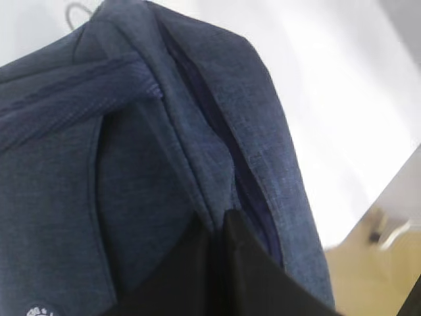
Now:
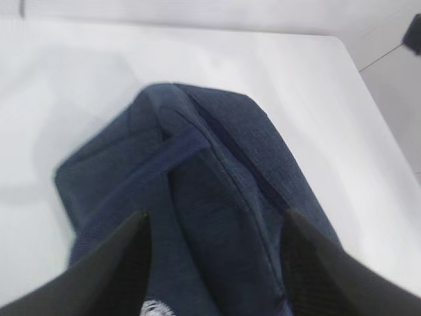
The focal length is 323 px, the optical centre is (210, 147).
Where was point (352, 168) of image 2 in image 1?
[310, 26]
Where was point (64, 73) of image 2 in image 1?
out of view
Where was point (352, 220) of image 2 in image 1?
[316, 81]
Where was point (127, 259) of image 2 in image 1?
on the gripper
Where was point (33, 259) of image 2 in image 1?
out of view
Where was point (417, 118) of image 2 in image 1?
out of view
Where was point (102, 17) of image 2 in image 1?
out of view
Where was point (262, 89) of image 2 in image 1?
out of view
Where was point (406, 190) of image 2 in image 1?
[376, 36]
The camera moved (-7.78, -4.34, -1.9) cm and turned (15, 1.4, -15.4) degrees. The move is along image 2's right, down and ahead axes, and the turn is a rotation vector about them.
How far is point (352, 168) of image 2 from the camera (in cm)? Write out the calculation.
Same point in image 1: (310, 26)
Lens distortion: small
Without the rotation = (310, 26) rotated by (-15, -1.4, 15.4) degrees = (313, 143)
Disparity in x = 313 − 352 = -39 px
Pixels from centre = 313 − 210 = 103 px
Depth = (focal length × move right − pixels from centre × move ahead) / disparity = (323 × (-7.78) − 103 × (-1.9)) / (-39) = (-2512.94 − (-195.7)) / (-39) = -2317.24 / (-39) = 59.4 cm
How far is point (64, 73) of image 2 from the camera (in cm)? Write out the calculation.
Same point in image 1: out of view, so can't triangulate
Depth ≈ 37.2 cm
